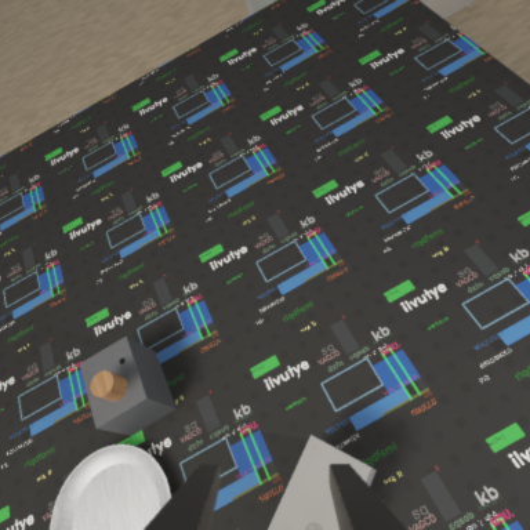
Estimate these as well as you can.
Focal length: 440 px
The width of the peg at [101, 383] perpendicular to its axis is 2.8 cm.
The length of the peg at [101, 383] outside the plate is 2.8 cm.
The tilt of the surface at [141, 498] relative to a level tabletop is 0°.
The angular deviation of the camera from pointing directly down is 31°.
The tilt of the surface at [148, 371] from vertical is 0°.
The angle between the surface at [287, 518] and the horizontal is 0°.
